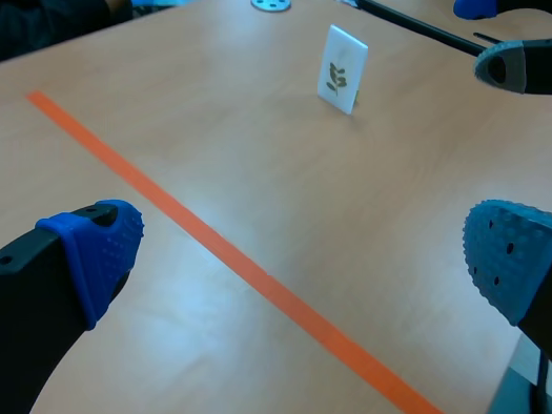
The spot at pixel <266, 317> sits 0.34 m from the camera.
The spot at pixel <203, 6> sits 0.67 m from the camera.
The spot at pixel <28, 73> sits 0.51 m from the camera.
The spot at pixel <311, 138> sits 0.48 m from the camera.
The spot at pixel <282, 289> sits 0.36 m from the camera.
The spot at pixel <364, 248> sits 0.39 m from the camera.
